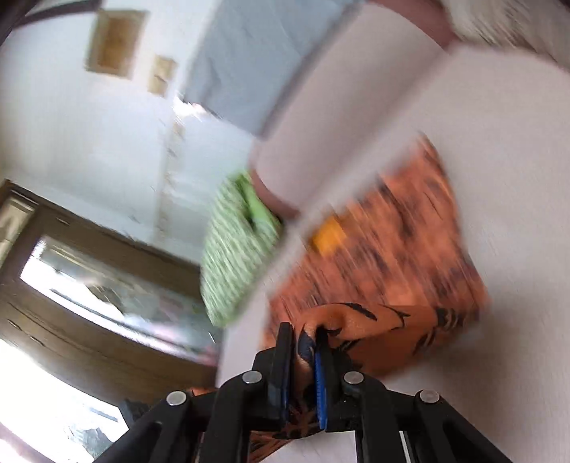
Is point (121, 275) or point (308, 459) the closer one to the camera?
point (308, 459)

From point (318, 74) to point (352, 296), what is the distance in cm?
56.2

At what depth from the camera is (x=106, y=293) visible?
1153mm

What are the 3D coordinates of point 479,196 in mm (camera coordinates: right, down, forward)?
(231, -51, 228)

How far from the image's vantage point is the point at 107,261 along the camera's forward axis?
4.104 feet

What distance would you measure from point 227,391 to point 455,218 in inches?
11.95

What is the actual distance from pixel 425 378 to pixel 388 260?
18.2 centimetres

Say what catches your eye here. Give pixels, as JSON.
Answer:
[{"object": "wall", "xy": [74, 121]}, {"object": "wooden-framed window", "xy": [74, 301]}]

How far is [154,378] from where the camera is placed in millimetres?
1026

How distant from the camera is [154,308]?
1.263 metres

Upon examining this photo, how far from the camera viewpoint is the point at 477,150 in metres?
0.249

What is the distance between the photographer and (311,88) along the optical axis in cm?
58.8

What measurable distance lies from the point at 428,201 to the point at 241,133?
2.634ft

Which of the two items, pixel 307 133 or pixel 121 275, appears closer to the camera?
pixel 307 133

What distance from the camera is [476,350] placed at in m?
0.159

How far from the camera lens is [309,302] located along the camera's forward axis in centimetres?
50.0

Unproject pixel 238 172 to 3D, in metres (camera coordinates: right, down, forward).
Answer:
(-0.205, -0.261, 1.059)

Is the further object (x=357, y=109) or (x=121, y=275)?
(x=121, y=275)
